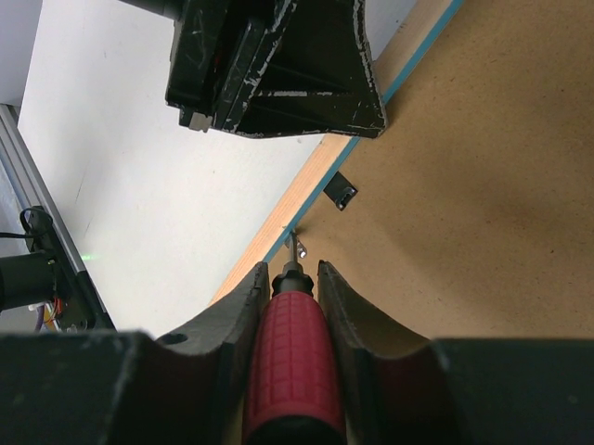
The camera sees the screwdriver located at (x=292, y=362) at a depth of 8.3 centimetres.
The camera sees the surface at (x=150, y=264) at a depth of 34.2 centimetres.
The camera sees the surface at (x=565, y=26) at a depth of 13.5 centimetres.
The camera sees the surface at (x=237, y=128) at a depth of 14.3 centimetres.
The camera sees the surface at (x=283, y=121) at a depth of 15.6 centimetres.
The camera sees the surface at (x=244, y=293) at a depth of 10.7 centimetres.
